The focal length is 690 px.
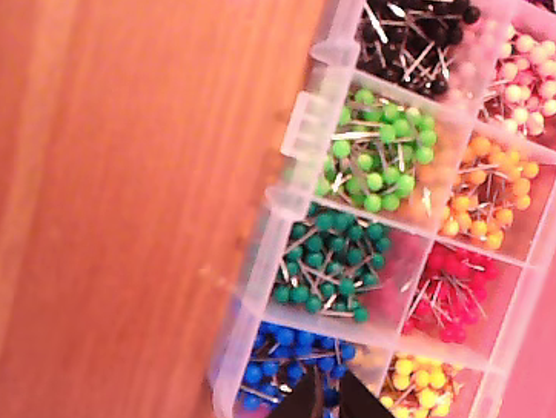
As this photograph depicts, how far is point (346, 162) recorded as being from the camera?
144 mm

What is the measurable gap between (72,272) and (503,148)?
9.6 centimetres

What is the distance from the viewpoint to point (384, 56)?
144mm

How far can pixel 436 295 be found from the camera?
0.524ft

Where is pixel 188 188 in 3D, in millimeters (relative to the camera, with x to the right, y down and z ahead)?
(-18, -4, 144)

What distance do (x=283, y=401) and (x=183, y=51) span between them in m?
0.071

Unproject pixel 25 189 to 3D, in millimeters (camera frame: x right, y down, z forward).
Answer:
(-47, -3, 135)

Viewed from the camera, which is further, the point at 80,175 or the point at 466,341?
the point at 466,341

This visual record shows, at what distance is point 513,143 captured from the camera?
0.152 metres

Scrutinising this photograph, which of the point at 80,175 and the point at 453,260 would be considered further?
the point at 453,260

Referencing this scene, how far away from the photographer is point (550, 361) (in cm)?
18.2

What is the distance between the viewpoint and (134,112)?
0.139 m

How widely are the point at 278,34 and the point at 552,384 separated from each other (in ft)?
0.389

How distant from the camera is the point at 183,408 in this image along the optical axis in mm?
152

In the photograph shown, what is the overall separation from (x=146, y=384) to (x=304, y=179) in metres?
0.056

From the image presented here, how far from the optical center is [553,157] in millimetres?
155

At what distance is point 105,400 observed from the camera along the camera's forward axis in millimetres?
146

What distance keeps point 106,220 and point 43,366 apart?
0.105 feet

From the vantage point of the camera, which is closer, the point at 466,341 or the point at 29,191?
the point at 29,191

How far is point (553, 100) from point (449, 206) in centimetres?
3.5

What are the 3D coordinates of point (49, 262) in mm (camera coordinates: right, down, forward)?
(-44, 10, 138)
